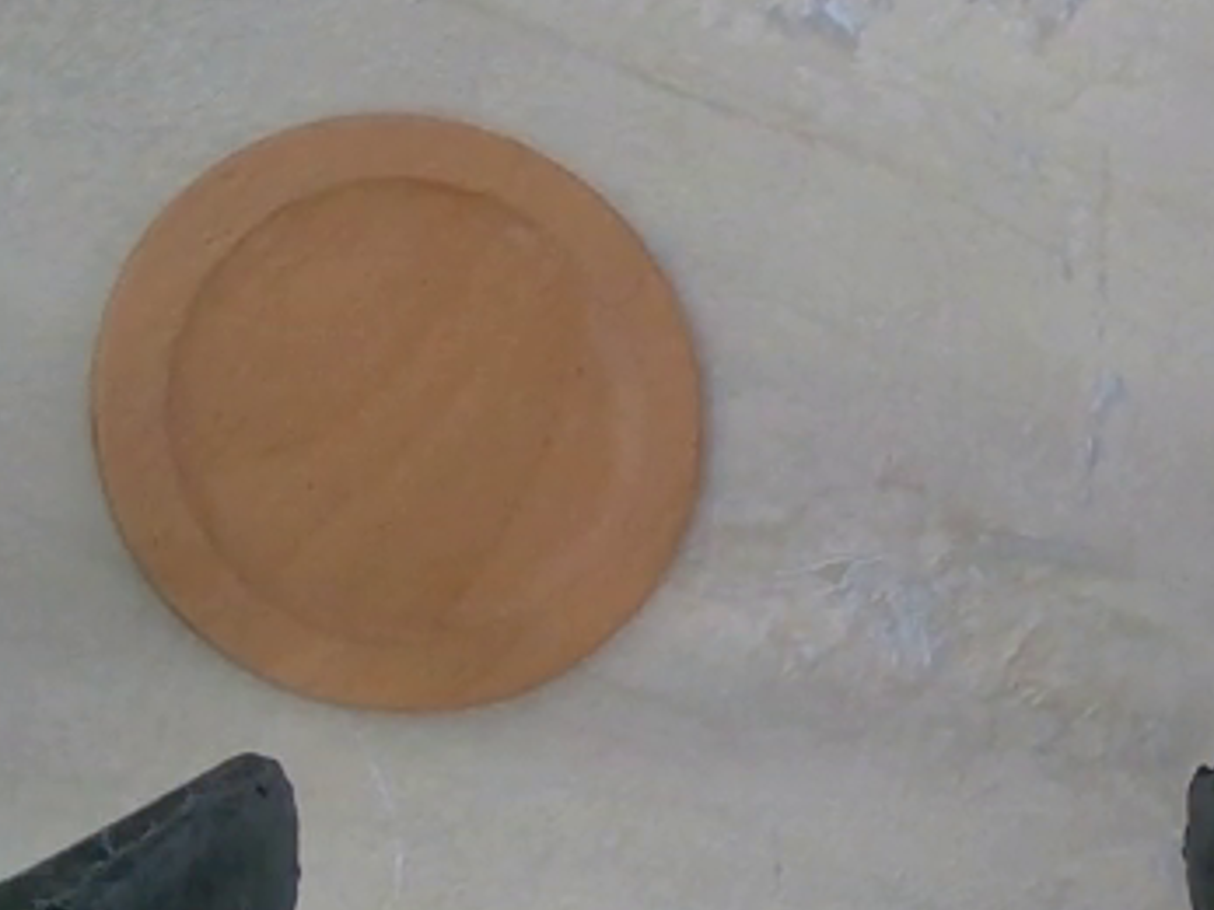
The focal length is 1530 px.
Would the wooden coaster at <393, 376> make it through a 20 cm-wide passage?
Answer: yes
